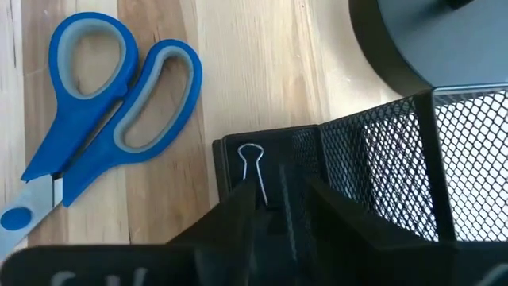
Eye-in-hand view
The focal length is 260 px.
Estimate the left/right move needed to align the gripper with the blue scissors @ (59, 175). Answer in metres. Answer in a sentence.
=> The left/right gap between the gripper fingers and the blue scissors @ (59, 175) measures 0.106 m left.
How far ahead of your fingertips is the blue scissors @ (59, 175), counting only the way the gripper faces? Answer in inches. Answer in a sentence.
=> Depth-wise, along the approach, the blue scissors @ (59, 175) lies in front of the fingers by 0.6 in.
